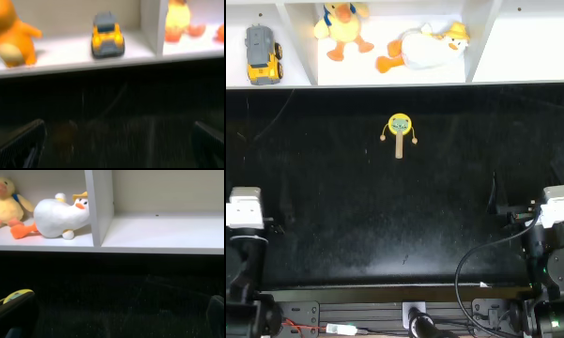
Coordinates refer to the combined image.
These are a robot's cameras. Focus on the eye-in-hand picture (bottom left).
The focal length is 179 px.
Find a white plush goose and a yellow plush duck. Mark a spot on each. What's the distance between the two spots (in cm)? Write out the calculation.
White plush goose: pixel (61, 217), depth ~ 32.7 cm
Yellow plush duck: pixel (1, 203), depth ~ 39.4 cm
Gap in the image plane ~ 16.3 cm
Depth gap = 39.4 - 32.7 = 6.7 cm
Total distance = sqrt(gap in the image plane**2 + depth gap**2) = sqrt(16.3**2 + 6.7**2) = 17.6 cm
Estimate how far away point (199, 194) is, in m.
0.441
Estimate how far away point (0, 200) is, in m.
0.396
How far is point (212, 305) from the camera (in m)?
0.091
